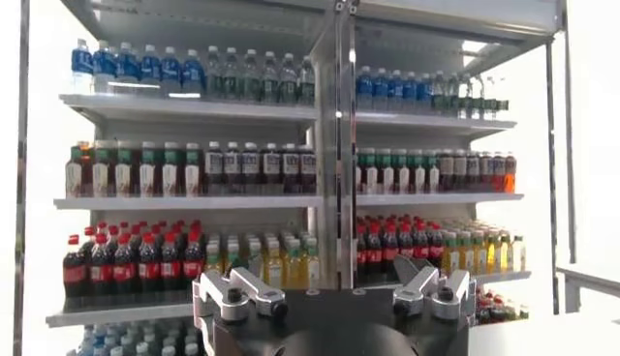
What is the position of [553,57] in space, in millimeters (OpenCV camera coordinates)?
(1071, -552, 1391)

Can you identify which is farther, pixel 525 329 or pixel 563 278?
pixel 563 278

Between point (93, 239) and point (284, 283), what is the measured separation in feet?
2.20

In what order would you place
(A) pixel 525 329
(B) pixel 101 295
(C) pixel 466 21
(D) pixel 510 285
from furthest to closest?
(D) pixel 510 285 > (C) pixel 466 21 > (B) pixel 101 295 > (A) pixel 525 329

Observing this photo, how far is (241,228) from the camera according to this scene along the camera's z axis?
56.56 inches

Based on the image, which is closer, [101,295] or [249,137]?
[101,295]

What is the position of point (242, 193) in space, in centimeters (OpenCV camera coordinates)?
(-24.6, 3.9, 116.4)

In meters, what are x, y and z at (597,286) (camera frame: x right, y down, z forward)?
(1.057, 0.381, 1.167)

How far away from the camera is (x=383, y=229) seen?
4.363 feet

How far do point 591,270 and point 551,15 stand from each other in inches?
42.38

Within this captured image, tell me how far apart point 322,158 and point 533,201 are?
110.1cm

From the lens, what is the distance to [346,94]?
1.12 metres

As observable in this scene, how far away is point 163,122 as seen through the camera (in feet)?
4.44

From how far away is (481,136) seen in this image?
1753 millimetres

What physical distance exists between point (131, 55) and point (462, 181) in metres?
1.43

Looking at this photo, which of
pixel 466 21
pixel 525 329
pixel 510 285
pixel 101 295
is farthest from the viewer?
pixel 510 285

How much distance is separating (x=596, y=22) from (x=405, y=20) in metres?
0.79

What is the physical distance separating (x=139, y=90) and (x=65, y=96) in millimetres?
225

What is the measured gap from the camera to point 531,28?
53.07 inches

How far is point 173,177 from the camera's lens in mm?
1109

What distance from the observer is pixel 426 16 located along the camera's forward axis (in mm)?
1231

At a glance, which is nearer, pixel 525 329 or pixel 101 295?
pixel 525 329

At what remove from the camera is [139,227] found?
1170mm
